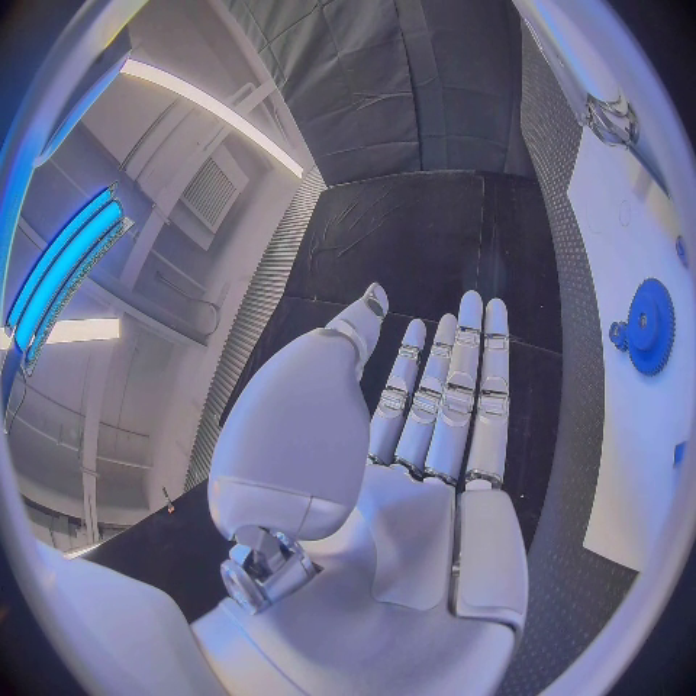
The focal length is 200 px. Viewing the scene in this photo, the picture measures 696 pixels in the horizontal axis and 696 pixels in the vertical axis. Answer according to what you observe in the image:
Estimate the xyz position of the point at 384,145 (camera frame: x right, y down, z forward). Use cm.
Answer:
(20.4, -98.5, 93.1)

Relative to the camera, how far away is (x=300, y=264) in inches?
46.20

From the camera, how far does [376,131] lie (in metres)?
0.87

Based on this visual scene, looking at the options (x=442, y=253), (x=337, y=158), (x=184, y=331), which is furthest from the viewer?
(x=184, y=331)

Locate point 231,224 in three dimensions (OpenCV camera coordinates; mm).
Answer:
(-1195, -1011, 1600)

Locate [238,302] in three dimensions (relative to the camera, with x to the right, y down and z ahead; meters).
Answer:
(-1.026, -0.352, 1.606)

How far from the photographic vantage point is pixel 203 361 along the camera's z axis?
1447 millimetres

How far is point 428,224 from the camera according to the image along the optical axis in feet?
2.79

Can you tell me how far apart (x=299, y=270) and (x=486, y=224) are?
1.05m

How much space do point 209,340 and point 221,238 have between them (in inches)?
31.63

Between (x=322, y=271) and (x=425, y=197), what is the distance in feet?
2.18

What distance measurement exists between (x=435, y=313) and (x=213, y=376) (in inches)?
66.92

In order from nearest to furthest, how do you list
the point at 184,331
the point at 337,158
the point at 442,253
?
1. the point at 442,253
2. the point at 337,158
3. the point at 184,331

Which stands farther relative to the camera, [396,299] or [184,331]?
[184,331]

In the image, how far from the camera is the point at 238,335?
4.602 feet

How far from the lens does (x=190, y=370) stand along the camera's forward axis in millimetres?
1382

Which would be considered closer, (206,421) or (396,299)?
(396,299)

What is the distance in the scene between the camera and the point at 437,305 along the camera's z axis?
739 millimetres

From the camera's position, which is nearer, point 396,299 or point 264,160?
point 396,299

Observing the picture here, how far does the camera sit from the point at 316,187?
59.52 inches

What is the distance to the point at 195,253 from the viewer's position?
4.658ft

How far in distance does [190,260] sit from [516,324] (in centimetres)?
232.5

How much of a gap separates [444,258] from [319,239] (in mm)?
762
